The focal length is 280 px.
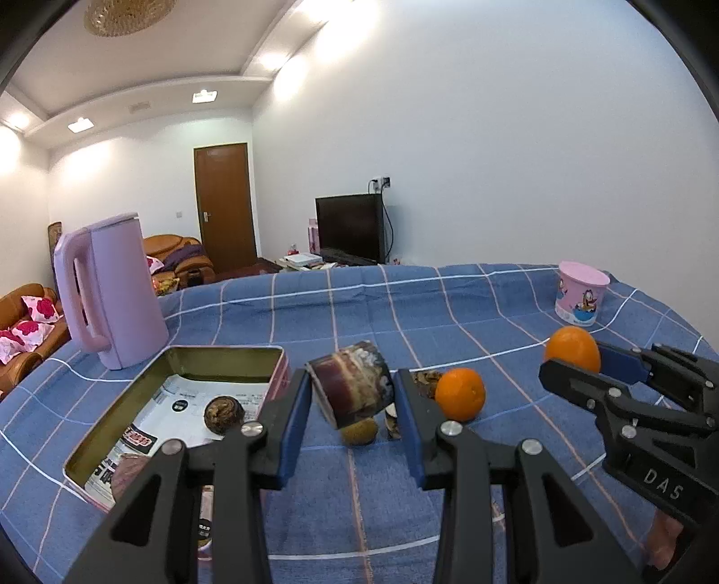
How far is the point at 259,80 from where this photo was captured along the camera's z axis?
2.59m

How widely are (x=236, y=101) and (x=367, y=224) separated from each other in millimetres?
3520

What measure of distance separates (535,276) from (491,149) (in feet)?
3.04

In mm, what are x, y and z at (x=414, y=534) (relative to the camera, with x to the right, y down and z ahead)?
(38, 136, 120)

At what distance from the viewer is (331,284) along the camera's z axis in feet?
1.39

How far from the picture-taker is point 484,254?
3.991 feet

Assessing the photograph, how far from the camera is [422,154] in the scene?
1336 millimetres

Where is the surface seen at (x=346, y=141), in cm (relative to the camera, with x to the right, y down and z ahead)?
(-3.8, -126.7, 182.6)

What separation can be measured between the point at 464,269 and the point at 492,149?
3.185 ft

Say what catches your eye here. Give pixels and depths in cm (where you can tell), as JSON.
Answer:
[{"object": "open tin box", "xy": [224, 349], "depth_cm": 25.7}, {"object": "dark round fruit", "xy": [224, 414], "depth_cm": 20.1}, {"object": "brownish-green fruit", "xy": [358, 431], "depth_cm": 19.0}, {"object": "pink kettle", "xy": [109, 287]}]

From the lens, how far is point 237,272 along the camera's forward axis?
3949 mm

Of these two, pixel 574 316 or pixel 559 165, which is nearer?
pixel 574 316

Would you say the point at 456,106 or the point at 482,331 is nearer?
the point at 482,331

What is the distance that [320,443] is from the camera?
20.0cm

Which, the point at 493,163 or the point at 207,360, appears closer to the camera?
the point at 207,360

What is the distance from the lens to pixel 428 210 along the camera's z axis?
4.711 ft

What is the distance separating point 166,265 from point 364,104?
2.77 m

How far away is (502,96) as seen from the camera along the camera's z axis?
82.5 cm
